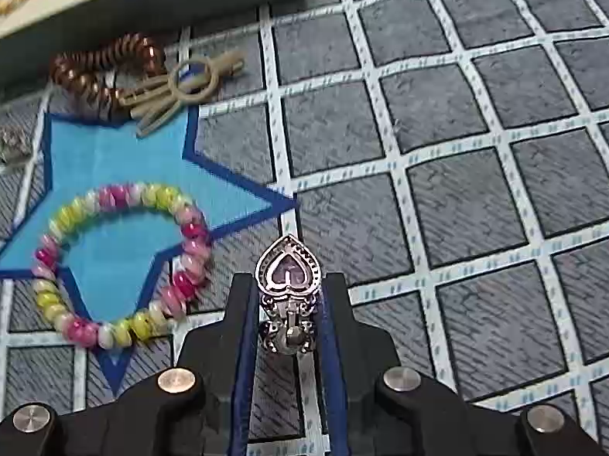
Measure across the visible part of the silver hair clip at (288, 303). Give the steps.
Real span: about 3.4 cm
Edges: (288, 234), (288, 354)
Span in the image = 354 - 234 = 120 px
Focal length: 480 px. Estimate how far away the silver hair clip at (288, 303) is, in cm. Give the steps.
Depth = focal length * real span / span in the image = 480 * 3.4 / 120 = 13.6 cm
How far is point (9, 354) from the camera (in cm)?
15.1
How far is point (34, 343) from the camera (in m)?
0.15
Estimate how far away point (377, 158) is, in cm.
16.4
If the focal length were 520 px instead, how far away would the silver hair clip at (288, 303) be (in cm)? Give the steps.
Depth = focal length * real span / span in the image = 520 * 3.4 / 120 = 14.7 cm
